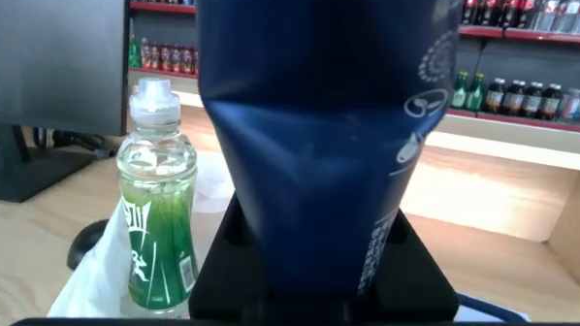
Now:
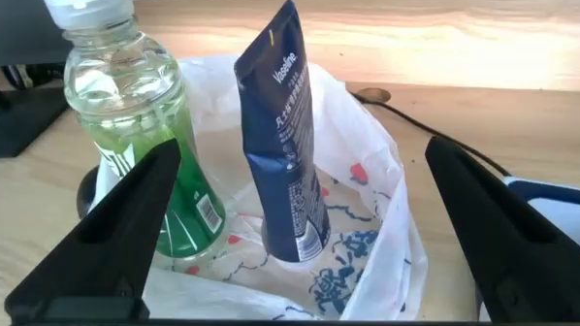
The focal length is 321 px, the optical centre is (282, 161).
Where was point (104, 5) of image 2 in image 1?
[166, 112]
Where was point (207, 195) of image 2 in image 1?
[189, 257]
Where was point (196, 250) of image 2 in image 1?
[167, 305]
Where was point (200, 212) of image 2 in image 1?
[180, 270]
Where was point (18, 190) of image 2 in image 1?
[17, 232]
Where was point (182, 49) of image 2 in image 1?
[191, 142]
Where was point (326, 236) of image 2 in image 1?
hidden
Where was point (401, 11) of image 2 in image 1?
hidden
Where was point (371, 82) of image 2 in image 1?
hidden
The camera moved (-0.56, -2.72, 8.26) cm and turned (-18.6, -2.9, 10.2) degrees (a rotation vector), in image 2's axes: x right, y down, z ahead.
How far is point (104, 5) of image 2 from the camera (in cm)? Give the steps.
Match in image 1: (166, 112)
Lens distortion: small
With the camera's turn undone = (166, 112) rotated by (18.6, 2.9, -10.2) degrees = (157, 21)
Disparity in x = 157 − 104 = 53 px
Pixels from centre = 157 − 282 = -125 px
Depth = (focal length × move right − pixels from centre × move ahead) ÷ disparity = (321 × (-0.56) − (-125) × 8.26) ÷ 53 = (-179.76 − (-1032.5)) ÷ 53 = 852.74 ÷ 53 = 16.1 cm
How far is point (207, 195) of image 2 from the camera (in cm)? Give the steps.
Match in image 1: (189, 257)
Lens distortion: small
With the camera's turn undone = (189, 257) rotated by (18.6, 2.9, -10.2) degrees = (219, 163)
Disparity in y = 163 − 195 = -32 px
Pixels from centre = 163 − 161 = 2 px
Depth = (focal length × move down − pixels from centre × move ahead) ÷ disparity = (321 × (-2.72) − 2 × 8.26) ÷ (-32) = (-873.12 − 16.52) ÷ (-32) = -889.64 ÷ (-32) = 27.8 cm
